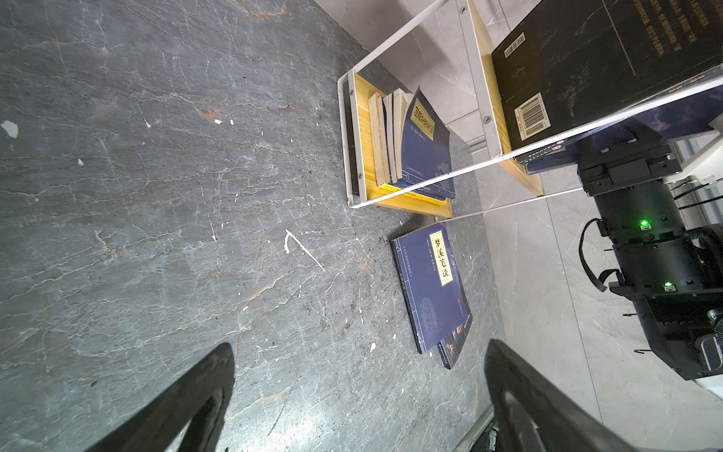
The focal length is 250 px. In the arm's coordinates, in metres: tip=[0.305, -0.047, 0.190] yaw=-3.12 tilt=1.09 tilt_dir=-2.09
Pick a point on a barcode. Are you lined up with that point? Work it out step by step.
Barcode: at (518, 41)
Spot straight below the gripper: (206, 343)
Offset right in the image ≈ 0.195 m
Offset up in the image ≈ 0.297 m
Image right, in the arm's axes = (cos(yaw), sin(yaw)) = (cos(-3.12), sin(-3.12)) = (-1.000, -0.022)
Image up, in the arm's axes = (-sin(yaw), cos(yaw)) = (0.022, -1.000)
Move = offset right × image right + offset up × image up = 0.195 × (-1.000, -0.022) + 0.297 × (0.022, -1.000) = (-0.188, -0.301) m
New position = tip + move = (0.305, -0.047) + (-0.188, -0.301) = (0.117, -0.348) m
Length of the move = √((-0.188)² + (-0.301)²) = 0.355 m
Lined up (within 0.02 m)? 0.355 ≥ 0.02, so no
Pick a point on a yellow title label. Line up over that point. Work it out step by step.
Yellow title label: at (438, 239)
Spot straight below the gripper: (206, 343)
Offset right in the image ≈ 0.357 m
Offset up in the image ≈ 0.156 m
Image right, in the arm's axes = (cos(yaw), sin(yaw)) = (cos(-3.12), sin(-3.12)) = (-1.000, -0.022)
Image up, in the arm's axes = (-sin(yaw), cos(yaw)) = (0.022, -1.000)
Move = offset right × image right + offset up × image up = 0.357 × (-1.000, -0.022) + 0.156 × (0.022, -1.000) = (-0.354, -0.164) m
New position = tip + move = (0.305, -0.047) + (-0.354, -0.164) = (-0.049, -0.211) m
Length of the move = √((-0.354)² + (-0.164)²) = 0.390 m
Lined up already (within 0.02 m)? 0.390 ≥ 0.02, so no
